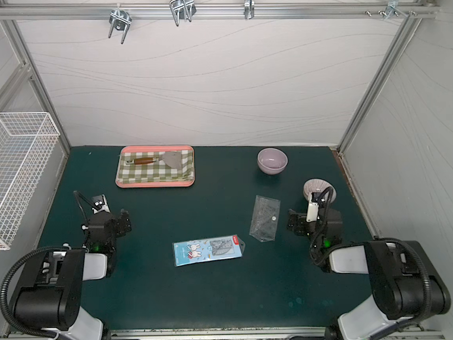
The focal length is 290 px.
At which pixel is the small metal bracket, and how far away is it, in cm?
(249, 11), 79.4 cm
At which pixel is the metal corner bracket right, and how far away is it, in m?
(393, 3), 0.778 m
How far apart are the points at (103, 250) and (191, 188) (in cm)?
44.3
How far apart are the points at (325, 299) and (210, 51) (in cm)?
84.1
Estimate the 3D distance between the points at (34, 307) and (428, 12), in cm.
117.2
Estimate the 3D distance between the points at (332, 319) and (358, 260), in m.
0.195
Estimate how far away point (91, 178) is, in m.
1.124
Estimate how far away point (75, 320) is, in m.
0.484
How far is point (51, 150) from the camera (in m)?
0.779
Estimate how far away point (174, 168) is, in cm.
115.5
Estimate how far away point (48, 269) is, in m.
0.523
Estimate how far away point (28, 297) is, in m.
0.459
